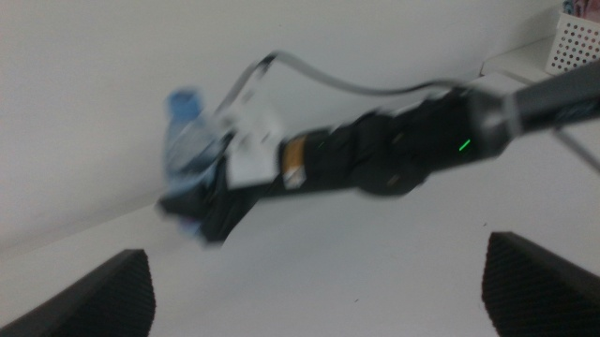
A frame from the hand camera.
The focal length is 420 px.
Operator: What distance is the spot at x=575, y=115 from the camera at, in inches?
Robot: 11.0
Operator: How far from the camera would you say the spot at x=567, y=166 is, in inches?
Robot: 27.6
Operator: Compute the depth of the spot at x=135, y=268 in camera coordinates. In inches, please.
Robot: 4.3
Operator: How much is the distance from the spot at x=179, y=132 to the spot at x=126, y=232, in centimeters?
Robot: 26.1
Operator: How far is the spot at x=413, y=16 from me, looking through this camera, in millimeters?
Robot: 816
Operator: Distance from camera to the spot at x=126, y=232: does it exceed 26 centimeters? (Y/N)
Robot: Y
